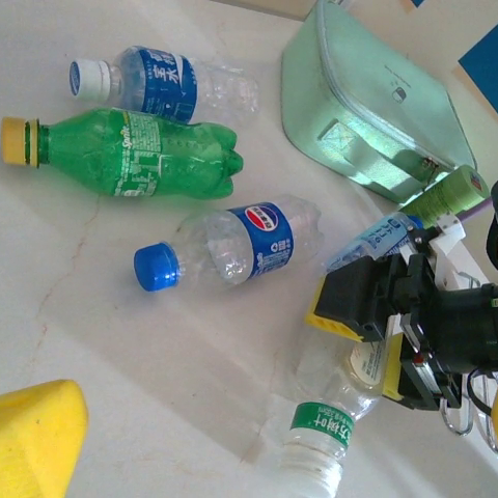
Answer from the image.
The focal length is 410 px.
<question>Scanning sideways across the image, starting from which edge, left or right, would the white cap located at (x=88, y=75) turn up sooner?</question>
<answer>left</answer>
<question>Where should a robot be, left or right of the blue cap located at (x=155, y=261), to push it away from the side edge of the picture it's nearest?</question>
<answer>left</answer>
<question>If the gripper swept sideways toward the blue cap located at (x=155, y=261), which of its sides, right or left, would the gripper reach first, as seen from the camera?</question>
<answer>right</answer>
